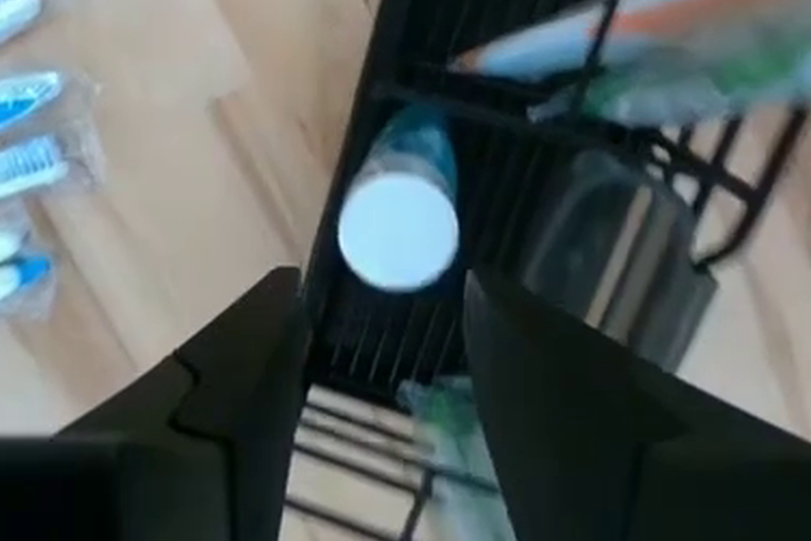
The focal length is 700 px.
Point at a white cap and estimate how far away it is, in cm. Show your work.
Pixel: (397, 227)
Edges: (340, 238), (456, 224)
Size in the image = sqrt((456 - 340)**2 + (238 - 224)**2) = 117 px
Real size ~ 2.2 cm
Distance = focal length * real size / size in the image = 700 * 2.2 / 117 = 13.2 cm
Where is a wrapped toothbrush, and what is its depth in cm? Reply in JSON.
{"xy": [717, 29], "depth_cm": 11.0}
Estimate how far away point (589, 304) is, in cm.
14.5
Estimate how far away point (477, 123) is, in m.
0.207
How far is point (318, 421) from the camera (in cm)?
25.9
